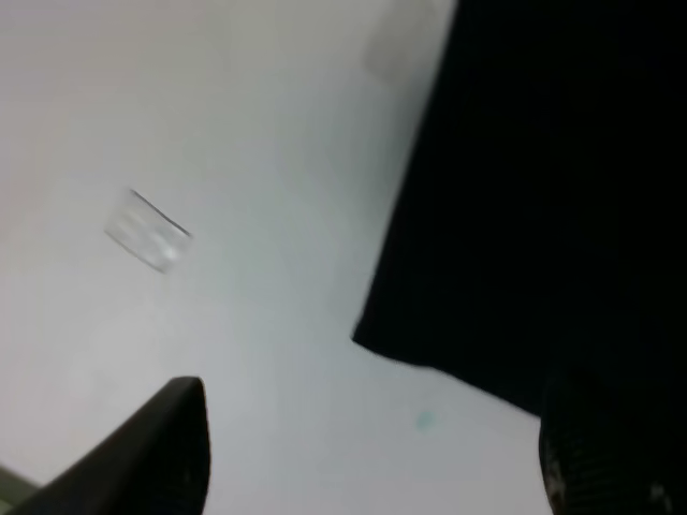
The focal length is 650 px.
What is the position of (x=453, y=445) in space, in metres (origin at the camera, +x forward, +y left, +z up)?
(0.277, -0.044, -0.078)

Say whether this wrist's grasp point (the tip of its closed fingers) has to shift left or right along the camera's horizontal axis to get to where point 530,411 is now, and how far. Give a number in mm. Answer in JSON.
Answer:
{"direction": "right", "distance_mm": 72}

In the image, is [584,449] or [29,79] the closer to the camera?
[584,449]

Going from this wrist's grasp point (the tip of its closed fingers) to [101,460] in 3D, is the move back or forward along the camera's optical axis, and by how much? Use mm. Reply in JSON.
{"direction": "back", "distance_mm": 32}

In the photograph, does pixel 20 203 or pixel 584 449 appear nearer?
pixel 584 449

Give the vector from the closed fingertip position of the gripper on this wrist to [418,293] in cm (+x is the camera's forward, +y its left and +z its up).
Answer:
(13.4, -2.4, 1.7)

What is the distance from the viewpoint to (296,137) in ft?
0.83

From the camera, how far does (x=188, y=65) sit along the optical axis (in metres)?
0.25

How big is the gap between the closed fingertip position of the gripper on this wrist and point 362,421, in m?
0.16

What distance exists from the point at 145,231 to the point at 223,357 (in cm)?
6.0

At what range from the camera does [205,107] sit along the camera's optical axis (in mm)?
249

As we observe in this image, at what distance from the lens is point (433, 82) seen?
0.24m

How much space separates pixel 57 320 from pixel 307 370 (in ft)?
0.34

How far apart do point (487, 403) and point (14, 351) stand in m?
0.20

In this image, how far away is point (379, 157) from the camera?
0.829 ft

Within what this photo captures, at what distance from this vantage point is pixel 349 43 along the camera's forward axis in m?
0.24

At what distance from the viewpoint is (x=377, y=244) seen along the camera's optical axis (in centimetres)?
25.9

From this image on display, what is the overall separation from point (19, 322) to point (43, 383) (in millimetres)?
27

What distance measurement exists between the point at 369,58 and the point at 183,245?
10.3 cm

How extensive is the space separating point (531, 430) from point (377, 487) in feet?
0.23

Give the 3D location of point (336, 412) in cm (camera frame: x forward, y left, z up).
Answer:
(27.4, 0.5, -6.4)

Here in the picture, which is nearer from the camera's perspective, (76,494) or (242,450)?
(76,494)

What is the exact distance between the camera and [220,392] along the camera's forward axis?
27.3cm

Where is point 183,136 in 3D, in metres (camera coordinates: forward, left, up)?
(0.252, 0.064, 0.048)

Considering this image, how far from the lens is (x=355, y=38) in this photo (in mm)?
244
